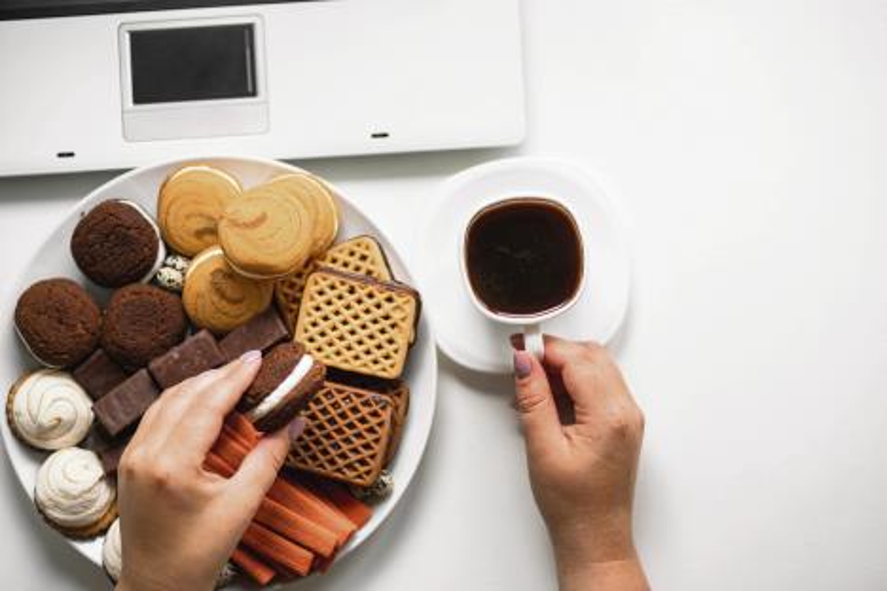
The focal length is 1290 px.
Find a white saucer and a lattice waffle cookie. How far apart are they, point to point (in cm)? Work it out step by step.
White saucer: at (450, 233), depth ~ 90.9 cm
Lattice waffle cookie: at (359, 322), depth ~ 85.2 cm
Offset in the image plane ~ 8.7 cm
Depth offset = 90.9 - 85.2 = 5.7 cm
Total distance = sqrt(offset in the image plane**2 + depth offset**2) = sqrt(8.7**2 + 5.7**2) = 10.4 cm
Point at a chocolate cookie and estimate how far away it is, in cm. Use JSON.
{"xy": [118, 245], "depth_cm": 85.5}
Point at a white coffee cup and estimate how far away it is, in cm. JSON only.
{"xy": [524, 319], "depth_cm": 84.2}
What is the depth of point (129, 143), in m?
0.90
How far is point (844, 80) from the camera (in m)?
0.94
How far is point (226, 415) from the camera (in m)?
0.80
